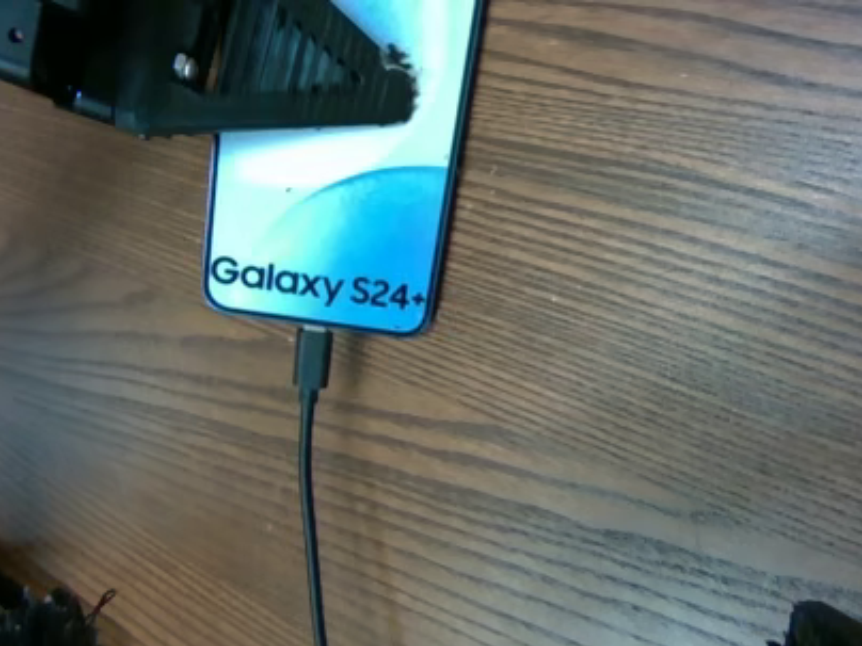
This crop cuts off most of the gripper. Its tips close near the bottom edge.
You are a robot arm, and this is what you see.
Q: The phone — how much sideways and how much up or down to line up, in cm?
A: 4.0 cm to the left and 3.2 cm up
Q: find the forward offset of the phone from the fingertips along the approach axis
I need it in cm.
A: Around 16.5 cm
